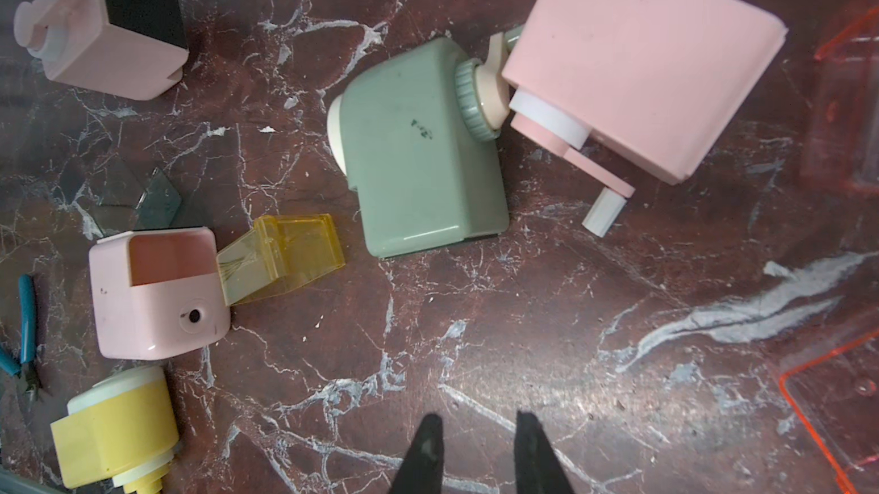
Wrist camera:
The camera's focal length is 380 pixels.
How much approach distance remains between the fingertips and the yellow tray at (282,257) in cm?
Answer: Approx. 11.0 centimeters.
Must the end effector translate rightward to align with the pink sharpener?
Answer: Nope.
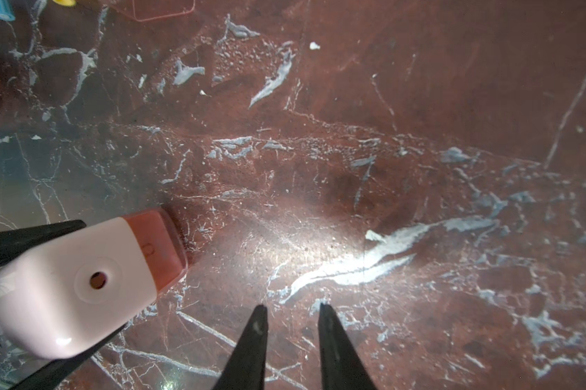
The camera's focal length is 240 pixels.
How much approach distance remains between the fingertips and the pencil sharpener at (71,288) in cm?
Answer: Approx. 1.6 centimeters.
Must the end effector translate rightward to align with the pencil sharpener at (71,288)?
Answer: Nope.
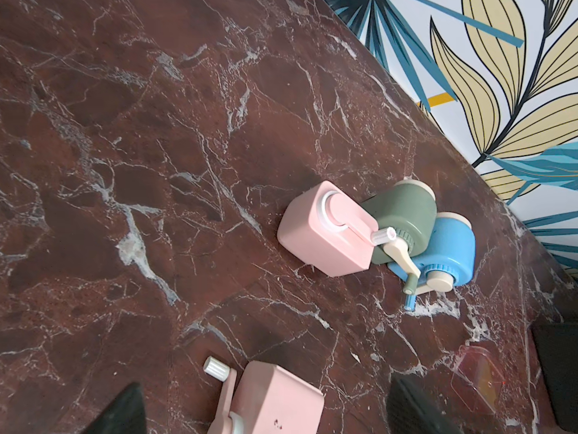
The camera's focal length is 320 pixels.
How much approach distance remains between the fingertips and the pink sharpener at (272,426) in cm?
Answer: Approx. 7.2 centimeters.
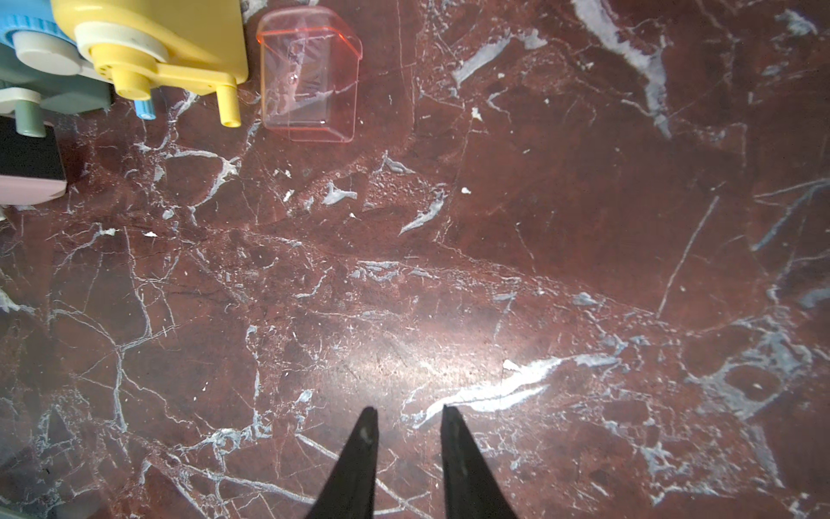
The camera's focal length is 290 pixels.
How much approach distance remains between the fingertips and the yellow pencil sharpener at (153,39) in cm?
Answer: Approx. 11.6 centimeters.
